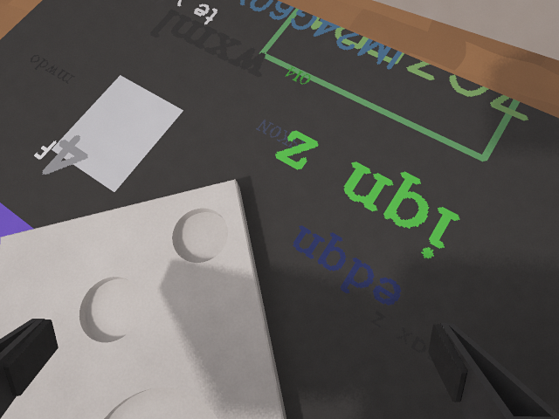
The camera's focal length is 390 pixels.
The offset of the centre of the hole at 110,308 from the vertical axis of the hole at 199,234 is 3.9 centimetres.
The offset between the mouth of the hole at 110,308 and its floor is 0.4 centimetres.
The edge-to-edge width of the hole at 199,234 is 2.0 centimetres.
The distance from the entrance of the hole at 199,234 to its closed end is 0.4 centimetres.
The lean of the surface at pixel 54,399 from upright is 90 deg.
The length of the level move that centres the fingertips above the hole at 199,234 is 4.2 centimetres.
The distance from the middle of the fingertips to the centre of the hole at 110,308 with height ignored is 5.2 centimetres.
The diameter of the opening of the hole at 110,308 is 2.2 centimetres.
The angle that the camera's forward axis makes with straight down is 22 deg.
